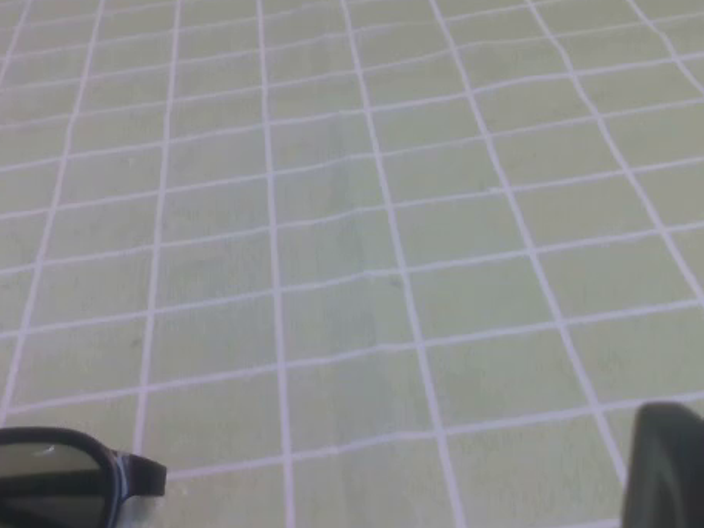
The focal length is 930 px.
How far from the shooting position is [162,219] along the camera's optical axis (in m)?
0.401

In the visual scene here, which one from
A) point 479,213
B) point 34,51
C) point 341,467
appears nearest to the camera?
point 341,467

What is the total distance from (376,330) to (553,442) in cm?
7.8

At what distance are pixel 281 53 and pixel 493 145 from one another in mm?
147

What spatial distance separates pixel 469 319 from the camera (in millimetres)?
330

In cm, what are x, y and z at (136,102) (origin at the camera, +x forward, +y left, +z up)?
(48.1, 11.0, 8.2)

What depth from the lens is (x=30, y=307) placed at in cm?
36.8

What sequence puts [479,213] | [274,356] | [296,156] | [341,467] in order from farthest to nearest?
1. [296,156]
2. [479,213]
3. [274,356]
4. [341,467]

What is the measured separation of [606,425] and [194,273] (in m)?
0.170

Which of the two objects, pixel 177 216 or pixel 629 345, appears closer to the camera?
pixel 629 345

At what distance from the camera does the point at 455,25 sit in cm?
49.7

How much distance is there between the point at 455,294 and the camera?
0.340m

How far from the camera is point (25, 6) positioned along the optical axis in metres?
0.589

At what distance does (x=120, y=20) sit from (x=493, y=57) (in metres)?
0.228

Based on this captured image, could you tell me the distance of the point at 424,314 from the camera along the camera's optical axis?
335 millimetres

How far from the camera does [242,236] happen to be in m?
0.385

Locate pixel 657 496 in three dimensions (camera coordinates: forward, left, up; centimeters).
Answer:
(9.7, -3.2, -2.4)

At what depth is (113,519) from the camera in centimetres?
27.2

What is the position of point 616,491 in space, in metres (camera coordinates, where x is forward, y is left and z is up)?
(0.268, -0.076, -0.066)

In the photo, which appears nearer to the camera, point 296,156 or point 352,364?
point 352,364

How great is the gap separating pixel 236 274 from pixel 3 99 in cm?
21.4

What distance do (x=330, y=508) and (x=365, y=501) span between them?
0.43 inches

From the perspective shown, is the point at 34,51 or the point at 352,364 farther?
the point at 34,51
